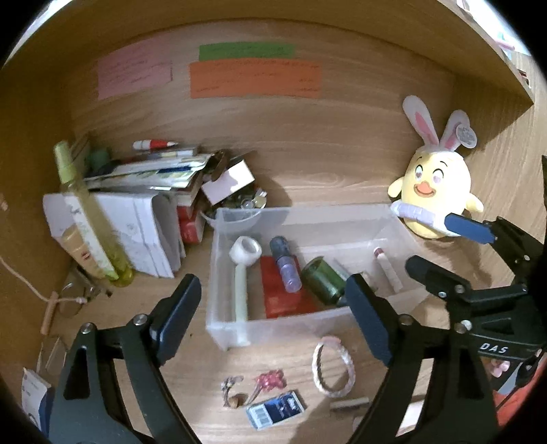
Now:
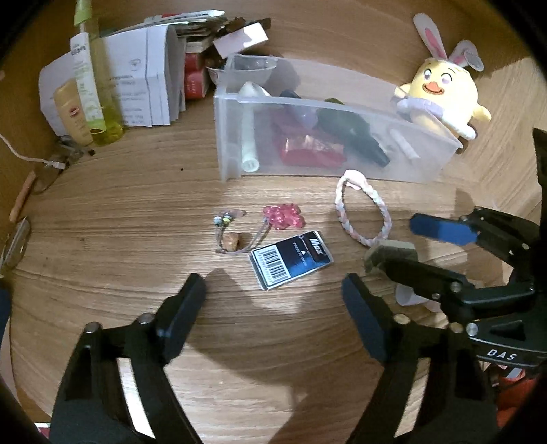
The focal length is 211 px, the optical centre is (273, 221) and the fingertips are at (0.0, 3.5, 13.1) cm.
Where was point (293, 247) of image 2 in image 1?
[275, 405]
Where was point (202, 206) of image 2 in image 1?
[210, 371]
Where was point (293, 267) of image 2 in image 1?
[275, 418]
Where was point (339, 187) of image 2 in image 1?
[316, 352]
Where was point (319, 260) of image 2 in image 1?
[293, 413]
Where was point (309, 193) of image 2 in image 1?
[291, 358]
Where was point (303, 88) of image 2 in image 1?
[291, 231]
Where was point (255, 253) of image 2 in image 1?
[250, 409]
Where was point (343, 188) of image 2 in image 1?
[319, 352]
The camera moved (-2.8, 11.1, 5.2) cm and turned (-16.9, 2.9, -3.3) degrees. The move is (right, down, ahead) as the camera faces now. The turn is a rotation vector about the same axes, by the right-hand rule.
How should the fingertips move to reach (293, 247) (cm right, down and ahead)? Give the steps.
Same point in image 1: (275, 405)
Lens distortion: too large to triangulate
Depth ≈ 13.7 cm
Right of the camera = (x − centre x) × depth ÷ focal length = (293 − 273) × 13.7 ÷ 211 = 1.3 cm
Down from the camera = (y − centre y) × depth ÷ focal length = (247 − 221) × 13.7 ÷ 211 = 1.7 cm
Offset = (right, down, depth) − fingertips = (1.3, 1.7, 13.7) − (0.0, 3.5, 13.1) = (1.3, -1.8, 0.6) cm
Would the fingertips close on that exact spot? maybe
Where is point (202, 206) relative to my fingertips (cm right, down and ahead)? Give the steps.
Same point in image 1: (210, 371)
Lens distortion: too large to triangulate
Depth ≈ 15.7 cm
Right of the camera ≈ -5.5 cm
Down from the camera ≈ -1.1 cm
Offset = (right, down, depth) − fingertips = (-5.5, -1.1, 15.7) − (0.0, 3.5, 13.1) = (-5.5, -4.6, 2.6) cm
Would the fingertips close on that exact spot? no
